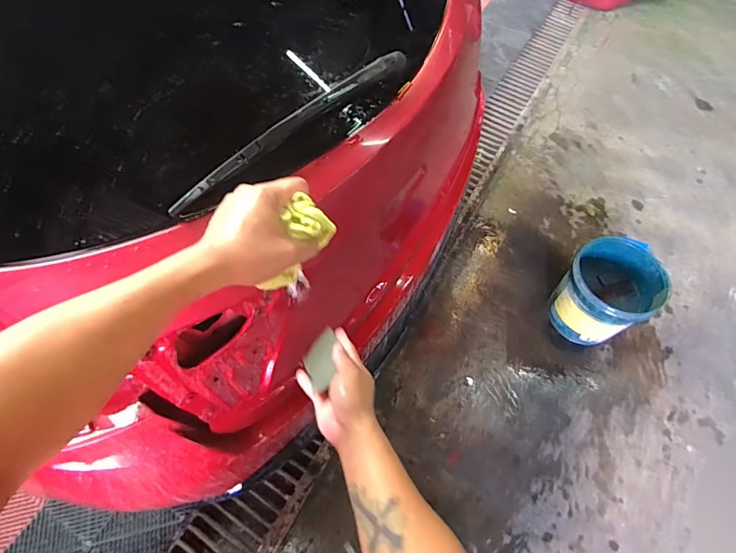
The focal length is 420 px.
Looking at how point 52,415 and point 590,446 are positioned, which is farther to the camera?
point 590,446

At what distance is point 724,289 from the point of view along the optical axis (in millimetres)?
1805

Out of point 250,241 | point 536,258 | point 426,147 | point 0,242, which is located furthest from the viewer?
point 536,258

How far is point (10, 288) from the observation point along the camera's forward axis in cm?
48.7

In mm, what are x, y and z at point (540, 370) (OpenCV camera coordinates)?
(651, 353, 1571)

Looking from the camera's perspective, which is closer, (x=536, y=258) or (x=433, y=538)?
(x=433, y=538)

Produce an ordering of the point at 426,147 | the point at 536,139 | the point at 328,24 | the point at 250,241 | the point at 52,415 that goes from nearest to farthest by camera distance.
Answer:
the point at 52,415
the point at 250,241
the point at 328,24
the point at 426,147
the point at 536,139

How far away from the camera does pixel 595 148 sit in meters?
2.261

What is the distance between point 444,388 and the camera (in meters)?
1.542

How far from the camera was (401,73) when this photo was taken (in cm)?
68.6

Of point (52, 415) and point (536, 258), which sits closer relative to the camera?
point (52, 415)

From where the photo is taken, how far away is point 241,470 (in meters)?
0.862

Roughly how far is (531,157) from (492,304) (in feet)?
3.105

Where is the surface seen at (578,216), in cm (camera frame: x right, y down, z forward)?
(99.3, -28.1, 196.7)

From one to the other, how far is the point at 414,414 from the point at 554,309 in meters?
0.693

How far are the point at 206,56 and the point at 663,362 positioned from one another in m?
1.832

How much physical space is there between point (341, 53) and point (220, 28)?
0.180 metres

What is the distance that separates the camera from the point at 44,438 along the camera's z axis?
310 mm

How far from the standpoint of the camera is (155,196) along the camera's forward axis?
53.2 centimetres

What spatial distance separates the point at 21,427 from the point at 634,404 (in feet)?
5.772

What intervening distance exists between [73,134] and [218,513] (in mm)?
1315

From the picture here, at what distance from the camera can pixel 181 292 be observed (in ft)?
1.228

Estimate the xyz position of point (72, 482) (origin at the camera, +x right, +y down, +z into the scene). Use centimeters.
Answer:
(-48.3, 33.6, 68.2)
